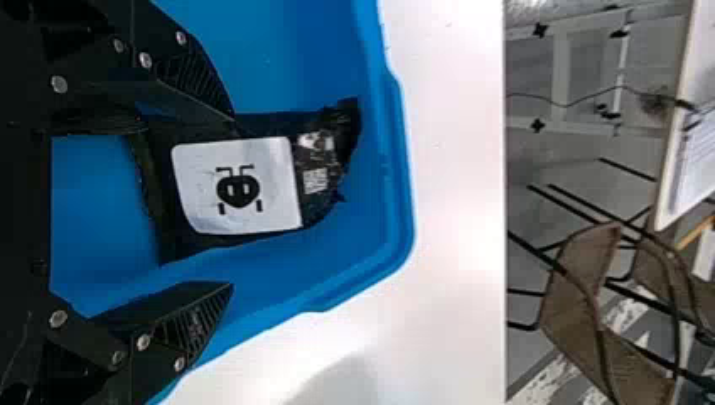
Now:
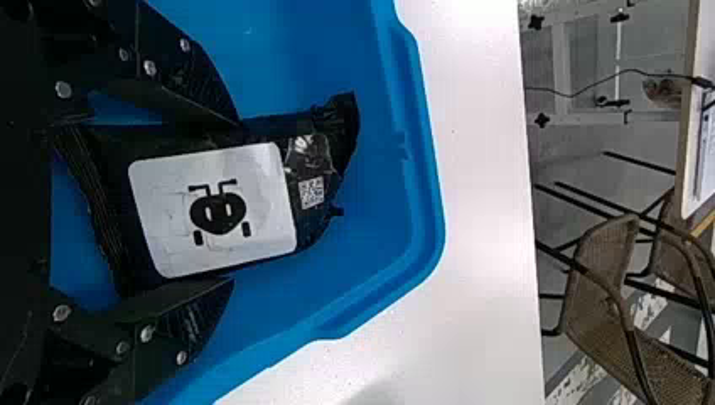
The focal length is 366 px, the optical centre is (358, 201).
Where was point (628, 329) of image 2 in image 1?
[598, 329]
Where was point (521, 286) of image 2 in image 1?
[490, 281]
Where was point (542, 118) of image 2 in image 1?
[538, 124]
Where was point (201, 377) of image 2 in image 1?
[218, 329]
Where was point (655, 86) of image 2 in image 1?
[648, 102]
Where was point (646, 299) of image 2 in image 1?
[627, 303]
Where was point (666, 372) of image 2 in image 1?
[632, 371]
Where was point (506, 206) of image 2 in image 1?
[480, 211]
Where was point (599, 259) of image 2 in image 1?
[580, 261]
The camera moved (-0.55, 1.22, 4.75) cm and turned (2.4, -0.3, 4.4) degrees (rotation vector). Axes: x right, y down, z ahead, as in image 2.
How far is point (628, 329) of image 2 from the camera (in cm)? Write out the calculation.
In image 1: (598, 329)
Lens distortion: small
Without the rotation = (598, 329) rotated by (-2.4, 0.3, -4.4) degrees = (614, 328)
Shift in x = 614 − 628 = -14 px
Pixels from centre = 614 − 358 = 256 px
Depth = (focal length × move right − pixels from centre × move ahead) ÷ shift = (366 × (-0.55) − 256 × 4.75) ÷ (-14) = (-201.3 − 1216) ÷ (-14) = -1417.3 ÷ (-14) = 101.2 cm
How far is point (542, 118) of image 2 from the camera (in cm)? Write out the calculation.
In image 1: (538, 124)
Lens distortion: small
Without the rotation = (538, 124) rotated by (-2.4, 0.3, -4.4) degrees = (533, 126)
Shift in x = 533 − 542 = -9 px, too small to triangulate
Depth by eye ≈ 105.7 cm
